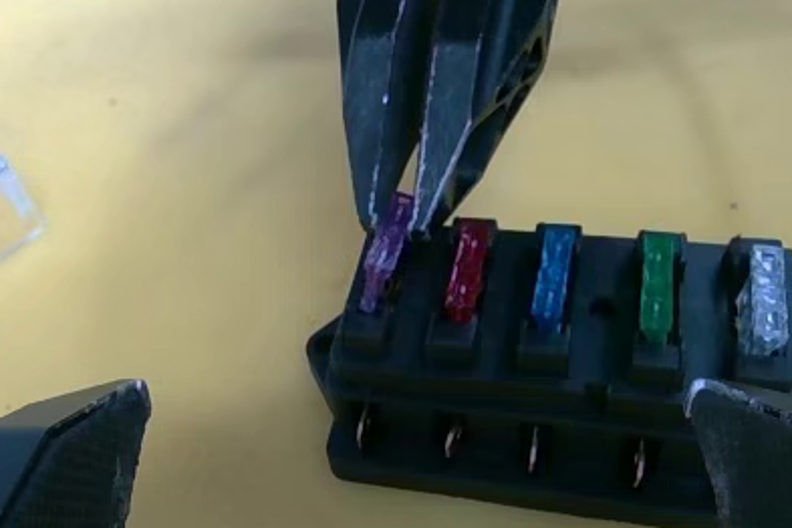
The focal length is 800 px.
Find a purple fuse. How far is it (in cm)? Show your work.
Location: (393, 232)
Edge pixels: (362, 311), (406, 196)
Size in pixels = √((406 − 362)² + (311 − 196)²) = 123 px
True size ≈ 2.1 cm
Distance from the camera = focal length × true size ÷ size in pixels = 800 × 2.1 ÷ 123 = 13.7 cm
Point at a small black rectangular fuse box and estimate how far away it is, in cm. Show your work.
Location: (496, 404)
Edge pixels: (611, 518), (630, 238)
Size in pixels = √((630 − 611)² + (518 − 238)²) = 281 px
True size ≈ 4.9 cm
Distance from the camera = focal length × true size ÷ size in pixels = 800 × 4.9 ÷ 281 = 14.0 cm
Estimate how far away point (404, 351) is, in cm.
13.5
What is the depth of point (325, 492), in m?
0.150
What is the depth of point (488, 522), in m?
0.144
